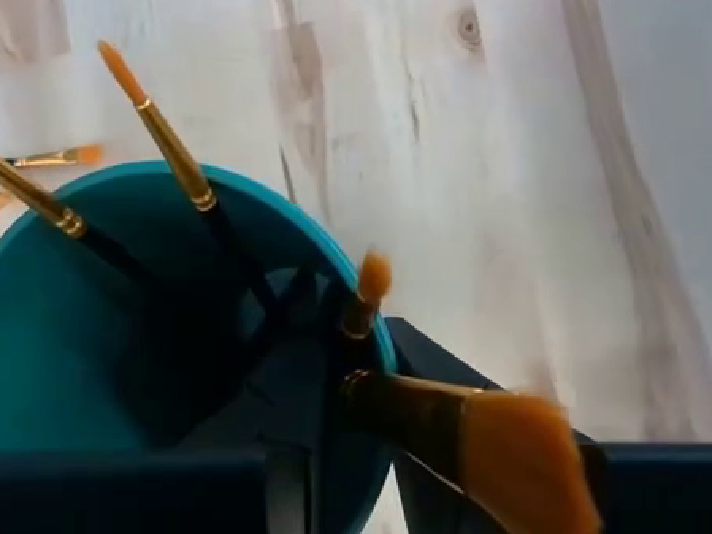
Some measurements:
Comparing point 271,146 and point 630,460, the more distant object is point 271,146.
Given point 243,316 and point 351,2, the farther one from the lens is point 351,2.
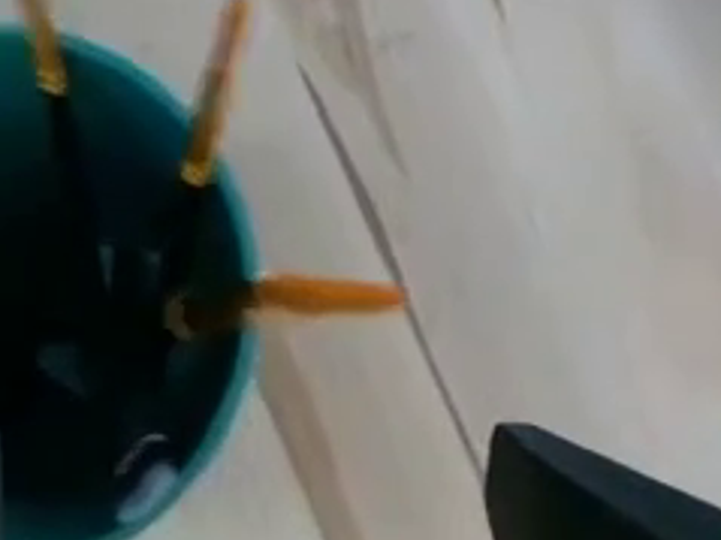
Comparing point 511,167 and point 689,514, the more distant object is point 511,167.
